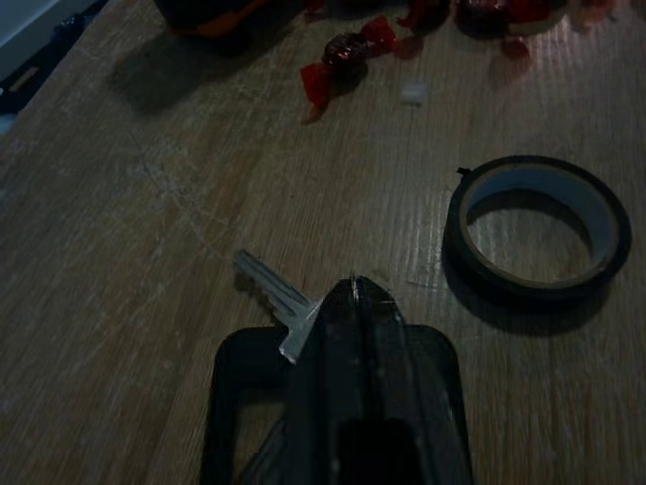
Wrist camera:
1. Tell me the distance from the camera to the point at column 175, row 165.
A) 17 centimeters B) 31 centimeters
A
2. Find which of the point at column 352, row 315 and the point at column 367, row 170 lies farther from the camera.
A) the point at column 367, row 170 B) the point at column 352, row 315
A
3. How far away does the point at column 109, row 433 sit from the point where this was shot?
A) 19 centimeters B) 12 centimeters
B
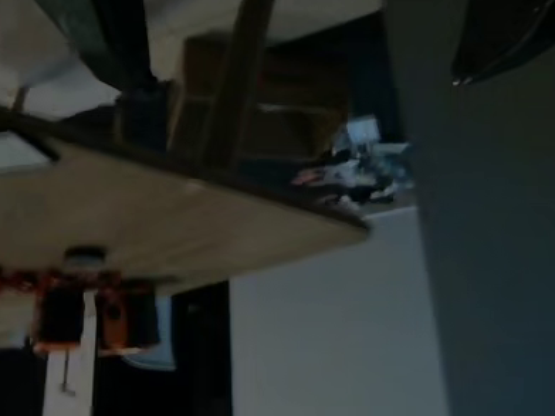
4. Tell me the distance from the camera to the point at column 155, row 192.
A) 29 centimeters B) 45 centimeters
B
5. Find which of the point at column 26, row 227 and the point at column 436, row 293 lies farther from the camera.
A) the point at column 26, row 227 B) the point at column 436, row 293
B
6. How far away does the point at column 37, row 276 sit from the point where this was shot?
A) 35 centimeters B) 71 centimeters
B
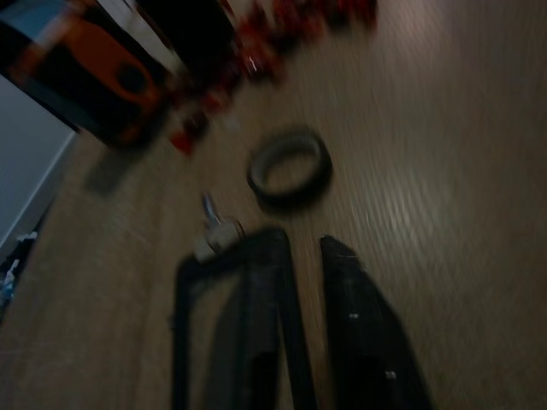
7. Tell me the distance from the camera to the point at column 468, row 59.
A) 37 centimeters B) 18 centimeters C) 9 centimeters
B
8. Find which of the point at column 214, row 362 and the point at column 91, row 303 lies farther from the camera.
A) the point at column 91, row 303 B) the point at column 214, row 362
A
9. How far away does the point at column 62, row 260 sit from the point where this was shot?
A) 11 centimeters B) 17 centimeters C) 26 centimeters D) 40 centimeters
C
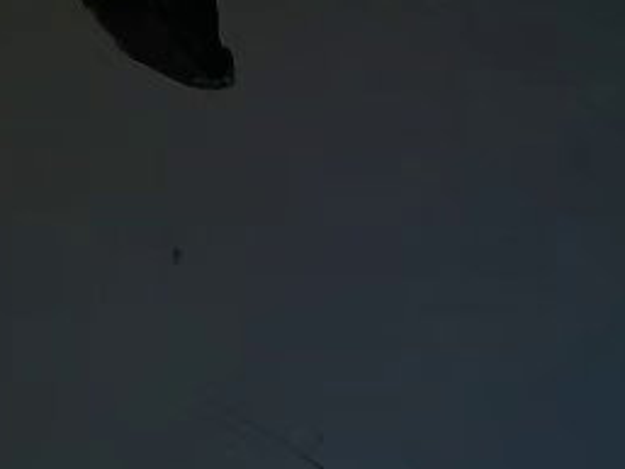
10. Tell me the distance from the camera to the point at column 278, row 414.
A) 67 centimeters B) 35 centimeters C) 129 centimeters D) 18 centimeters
D
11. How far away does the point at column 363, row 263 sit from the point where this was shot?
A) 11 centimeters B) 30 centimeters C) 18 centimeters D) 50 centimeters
C
